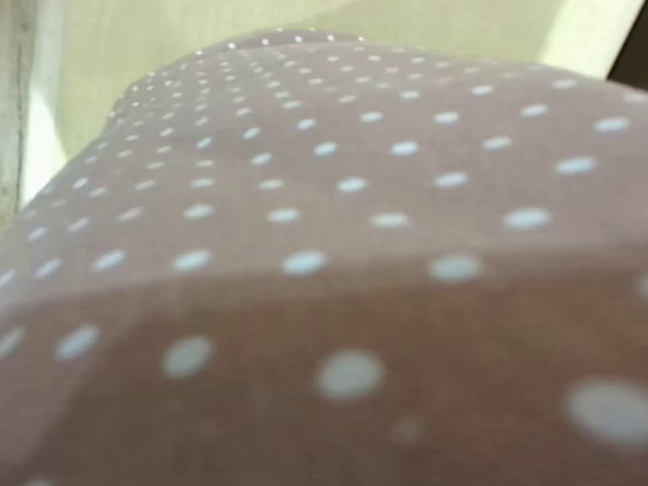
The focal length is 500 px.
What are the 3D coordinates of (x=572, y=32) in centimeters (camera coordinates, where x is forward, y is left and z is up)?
(47.8, -23.3, 19.9)

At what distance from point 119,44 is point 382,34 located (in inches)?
8.78

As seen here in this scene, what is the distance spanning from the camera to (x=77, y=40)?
1.286ft

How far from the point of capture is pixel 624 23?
0.48 meters

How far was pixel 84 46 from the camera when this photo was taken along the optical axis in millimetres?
394

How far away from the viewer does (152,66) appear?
40.9 cm

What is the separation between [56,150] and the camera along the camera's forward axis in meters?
0.42

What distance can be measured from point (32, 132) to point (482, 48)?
40.6 cm

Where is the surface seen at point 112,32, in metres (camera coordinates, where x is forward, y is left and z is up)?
(0.395, 0.171, 0.171)

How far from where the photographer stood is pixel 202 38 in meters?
0.41

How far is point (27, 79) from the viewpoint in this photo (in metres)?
0.40

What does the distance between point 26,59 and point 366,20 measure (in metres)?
0.28

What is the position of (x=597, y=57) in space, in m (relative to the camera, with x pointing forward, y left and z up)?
(0.493, -0.265, 0.181)

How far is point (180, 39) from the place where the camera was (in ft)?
1.33

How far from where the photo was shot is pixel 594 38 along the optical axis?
485 millimetres
